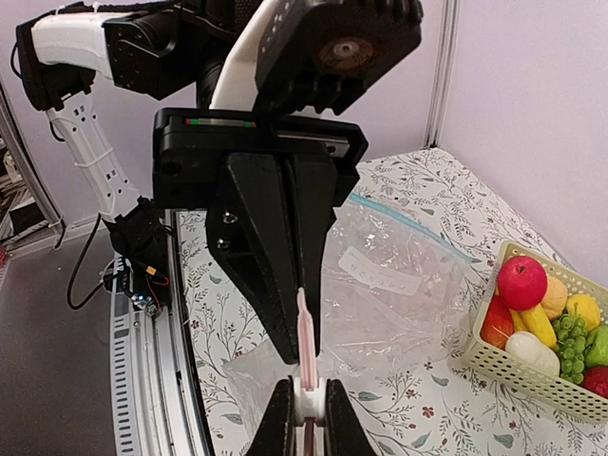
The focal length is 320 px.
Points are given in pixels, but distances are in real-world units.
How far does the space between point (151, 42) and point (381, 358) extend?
44.5 cm

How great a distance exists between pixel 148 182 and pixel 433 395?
69.5cm

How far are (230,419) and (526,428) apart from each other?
406 mm

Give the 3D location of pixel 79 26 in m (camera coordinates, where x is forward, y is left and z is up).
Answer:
(0.201, 0.202, 0.179)

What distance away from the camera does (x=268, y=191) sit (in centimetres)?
11.7

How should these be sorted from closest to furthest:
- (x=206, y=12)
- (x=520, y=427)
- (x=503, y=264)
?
(x=206, y=12) → (x=520, y=427) → (x=503, y=264)

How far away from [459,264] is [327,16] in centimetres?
55.4

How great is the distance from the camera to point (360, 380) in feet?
1.311

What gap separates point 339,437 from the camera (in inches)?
2.48

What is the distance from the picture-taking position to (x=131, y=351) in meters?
0.430

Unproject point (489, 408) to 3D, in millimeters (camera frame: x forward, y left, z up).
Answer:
(346, -252, -248)

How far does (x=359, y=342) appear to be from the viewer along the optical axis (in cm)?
44.2

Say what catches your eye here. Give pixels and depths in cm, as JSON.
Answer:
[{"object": "thin pink zipper strip", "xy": [304, 328], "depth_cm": 10.5}, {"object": "yellow banana", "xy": [537, 326], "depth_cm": 36.3}, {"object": "pale yellow lattice basket", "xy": [494, 365], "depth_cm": 35.4}]

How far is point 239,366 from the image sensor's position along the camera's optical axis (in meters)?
0.420

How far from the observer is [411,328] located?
45.3cm

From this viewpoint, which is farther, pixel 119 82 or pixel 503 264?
pixel 503 264

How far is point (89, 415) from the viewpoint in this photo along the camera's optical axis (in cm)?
34.6

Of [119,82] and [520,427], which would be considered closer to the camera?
[119,82]
